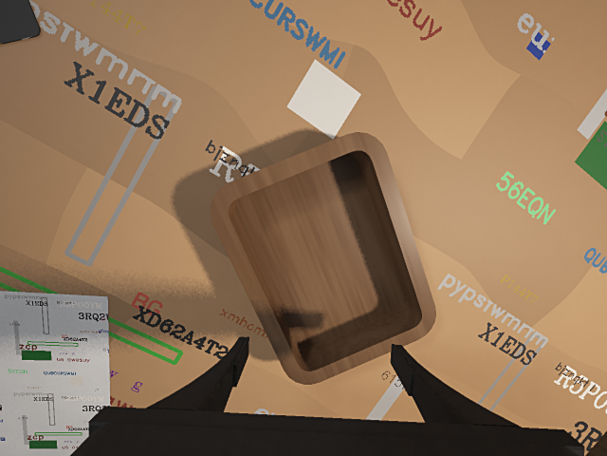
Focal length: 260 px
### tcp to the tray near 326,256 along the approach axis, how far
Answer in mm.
around 26 millimetres

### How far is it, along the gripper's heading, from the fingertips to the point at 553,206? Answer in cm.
around 4.1 centimetres

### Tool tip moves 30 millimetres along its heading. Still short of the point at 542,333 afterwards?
yes

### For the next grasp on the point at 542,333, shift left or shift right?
right

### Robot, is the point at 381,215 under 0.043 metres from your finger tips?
no

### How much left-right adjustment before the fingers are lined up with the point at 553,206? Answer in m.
0.144 metres right

